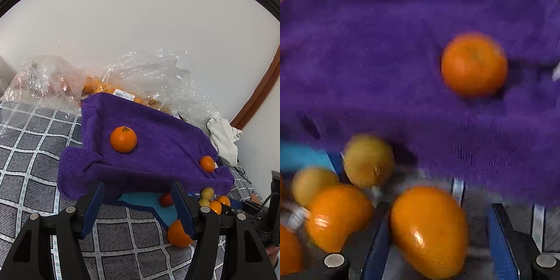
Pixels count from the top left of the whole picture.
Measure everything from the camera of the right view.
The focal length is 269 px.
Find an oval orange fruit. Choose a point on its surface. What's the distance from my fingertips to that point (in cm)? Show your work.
Where the fingertips would meet: at (441, 214), depth: about 12.9 cm
Oval orange fruit: at (429, 232), depth: about 9.6 cm
Ahead = object depth - fingertip depth = 9.6 - 12.9 = -3.3 cm
Right of the fingertips: about -0.5 cm
Down from the fingertips: about -0.3 cm
Total distance = sqrt(ahead^2 + right^2 + down^2) = sqrt((-3.3)^2 + (-0.5)^2 + (-0.3)^2) = 3.4 cm
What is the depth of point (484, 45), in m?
0.16
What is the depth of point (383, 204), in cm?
11.4
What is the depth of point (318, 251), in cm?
12.0
